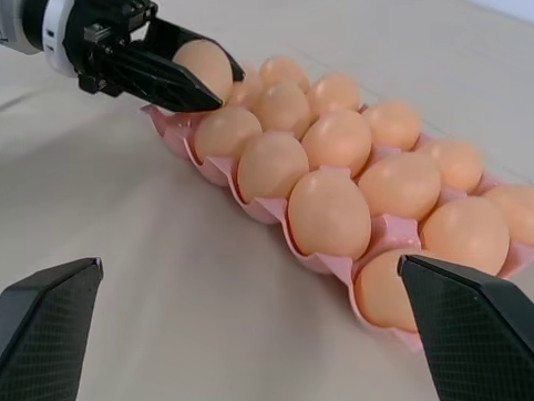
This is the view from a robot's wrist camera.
The held egg is roughly 1.5 inches across.
The carton appears at a camera distance of 9.5 inches.
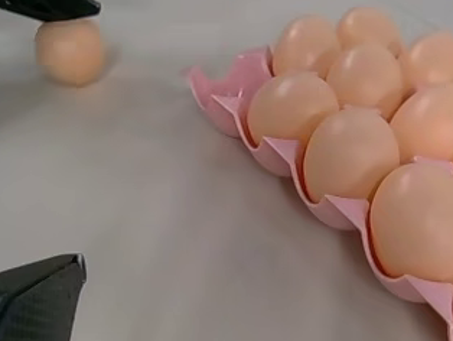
The egg is roughly 1.7 inches across.
The egg appears at a camera distance of 12.9 inches.
